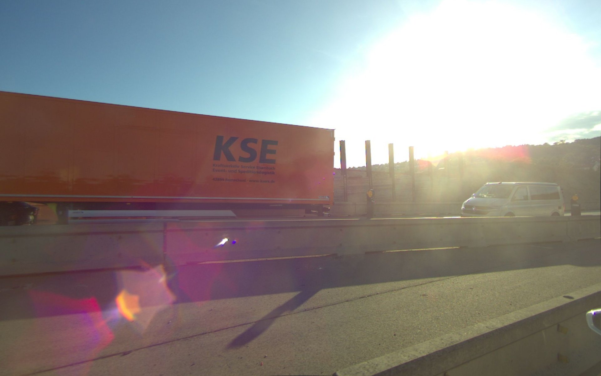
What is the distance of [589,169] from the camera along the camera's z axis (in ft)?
192

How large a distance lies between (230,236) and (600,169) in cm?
8562

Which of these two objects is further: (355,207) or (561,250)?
(355,207)

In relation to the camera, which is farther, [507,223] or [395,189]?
[395,189]

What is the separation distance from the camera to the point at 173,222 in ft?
19.4

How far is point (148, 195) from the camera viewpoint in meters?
10.4

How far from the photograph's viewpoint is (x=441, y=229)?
27.2 ft

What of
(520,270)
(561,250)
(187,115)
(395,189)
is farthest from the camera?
(395,189)

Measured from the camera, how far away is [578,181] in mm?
43814

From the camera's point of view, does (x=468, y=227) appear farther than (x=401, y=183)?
No

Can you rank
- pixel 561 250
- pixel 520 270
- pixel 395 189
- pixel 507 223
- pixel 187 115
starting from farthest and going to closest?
1. pixel 395 189
2. pixel 187 115
3. pixel 507 223
4. pixel 561 250
5. pixel 520 270

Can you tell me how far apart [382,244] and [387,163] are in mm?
24135

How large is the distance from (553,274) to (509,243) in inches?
138

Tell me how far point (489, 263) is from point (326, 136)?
8021mm

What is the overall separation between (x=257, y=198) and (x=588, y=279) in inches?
373

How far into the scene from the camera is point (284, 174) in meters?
12.3

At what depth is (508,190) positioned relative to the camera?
14.5 metres

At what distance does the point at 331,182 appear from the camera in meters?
13.1

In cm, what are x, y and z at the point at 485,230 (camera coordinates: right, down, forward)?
(529, 110, 891)

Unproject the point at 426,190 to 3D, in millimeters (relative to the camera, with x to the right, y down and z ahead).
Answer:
(13434, 67, 33486)

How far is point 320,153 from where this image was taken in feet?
42.4

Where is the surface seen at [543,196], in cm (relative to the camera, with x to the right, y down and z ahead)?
(1055, 29, 1352)

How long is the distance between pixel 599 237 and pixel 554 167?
47319 mm
